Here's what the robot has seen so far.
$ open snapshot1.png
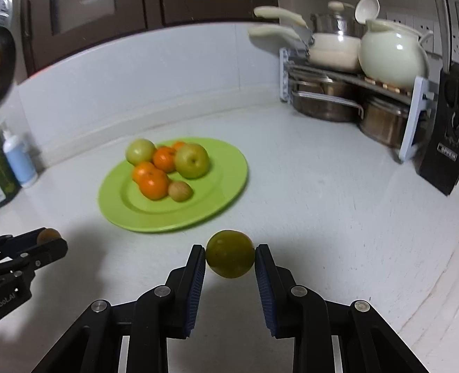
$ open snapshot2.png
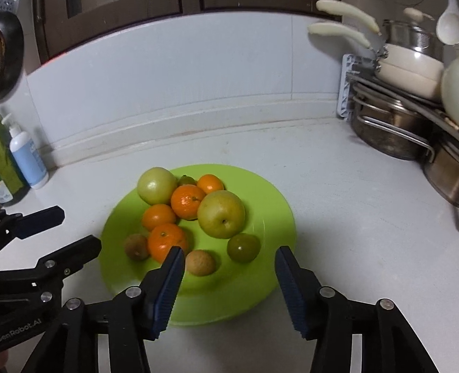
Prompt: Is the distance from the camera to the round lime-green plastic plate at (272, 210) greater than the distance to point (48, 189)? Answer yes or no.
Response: No

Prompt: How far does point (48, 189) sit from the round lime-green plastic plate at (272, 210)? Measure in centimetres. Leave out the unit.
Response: 45.0

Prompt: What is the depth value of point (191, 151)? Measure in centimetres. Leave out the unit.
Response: 38.6

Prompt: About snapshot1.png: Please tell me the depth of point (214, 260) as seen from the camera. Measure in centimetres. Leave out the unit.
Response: 11.5

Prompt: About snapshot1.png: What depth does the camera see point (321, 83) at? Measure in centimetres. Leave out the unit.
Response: 42.2

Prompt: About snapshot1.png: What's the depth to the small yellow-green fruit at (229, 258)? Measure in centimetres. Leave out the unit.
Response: 11.3

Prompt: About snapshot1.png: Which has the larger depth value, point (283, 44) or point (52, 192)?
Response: point (283, 44)

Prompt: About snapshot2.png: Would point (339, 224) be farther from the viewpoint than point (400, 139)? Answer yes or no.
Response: No

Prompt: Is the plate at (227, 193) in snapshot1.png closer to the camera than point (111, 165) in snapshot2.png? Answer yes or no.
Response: Yes

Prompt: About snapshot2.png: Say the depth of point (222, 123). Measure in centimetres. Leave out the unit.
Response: 44.4

